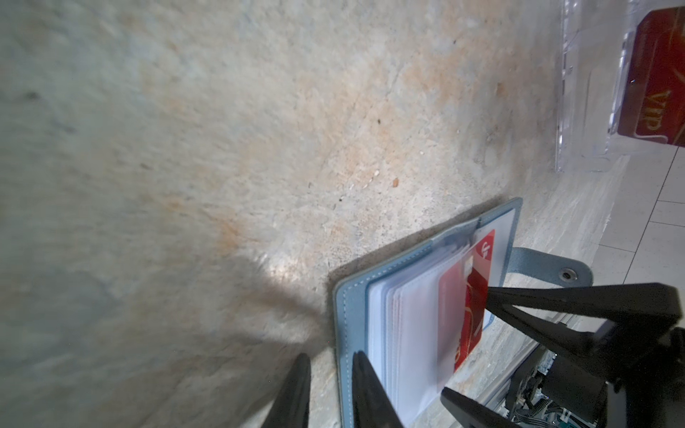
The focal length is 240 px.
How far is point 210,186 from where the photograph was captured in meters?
0.062

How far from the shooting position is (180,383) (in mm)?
70

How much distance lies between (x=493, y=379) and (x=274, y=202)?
33.4 centimetres

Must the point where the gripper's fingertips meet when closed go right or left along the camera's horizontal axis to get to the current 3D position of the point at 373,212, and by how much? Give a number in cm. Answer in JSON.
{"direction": "right", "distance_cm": 1.8}

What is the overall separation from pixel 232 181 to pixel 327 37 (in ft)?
0.158

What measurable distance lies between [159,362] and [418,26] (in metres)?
0.133

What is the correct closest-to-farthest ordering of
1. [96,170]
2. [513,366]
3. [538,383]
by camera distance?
[96,170] < [513,366] < [538,383]

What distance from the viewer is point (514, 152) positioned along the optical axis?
0.523ft

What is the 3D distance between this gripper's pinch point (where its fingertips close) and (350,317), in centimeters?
2.0

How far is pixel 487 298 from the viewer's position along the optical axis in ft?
0.514

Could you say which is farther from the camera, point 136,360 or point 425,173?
point 425,173

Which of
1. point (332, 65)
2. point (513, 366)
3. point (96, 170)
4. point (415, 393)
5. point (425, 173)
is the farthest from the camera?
point (513, 366)

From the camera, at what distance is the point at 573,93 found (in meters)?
0.176

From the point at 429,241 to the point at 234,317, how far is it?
0.093m

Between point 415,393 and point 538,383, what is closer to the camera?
point 415,393

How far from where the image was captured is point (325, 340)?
9.9 centimetres

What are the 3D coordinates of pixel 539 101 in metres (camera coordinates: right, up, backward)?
(0.142, 0.080, -0.162)

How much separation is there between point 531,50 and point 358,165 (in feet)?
0.460

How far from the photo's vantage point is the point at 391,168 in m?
0.098

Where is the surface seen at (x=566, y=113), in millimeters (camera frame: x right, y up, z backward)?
(184, 83, -185)

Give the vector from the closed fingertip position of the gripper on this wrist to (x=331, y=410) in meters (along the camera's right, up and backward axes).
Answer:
(0.002, -0.030, -0.019)

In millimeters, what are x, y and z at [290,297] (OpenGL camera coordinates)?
(-14, -23, -85)

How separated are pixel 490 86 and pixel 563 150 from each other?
0.138 metres

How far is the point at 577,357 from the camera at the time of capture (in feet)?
0.469

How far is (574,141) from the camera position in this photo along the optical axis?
193 millimetres

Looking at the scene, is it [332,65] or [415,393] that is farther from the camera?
[415,393]

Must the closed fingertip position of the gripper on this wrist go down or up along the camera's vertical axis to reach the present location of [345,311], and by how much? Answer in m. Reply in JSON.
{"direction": "up", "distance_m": 0.020}
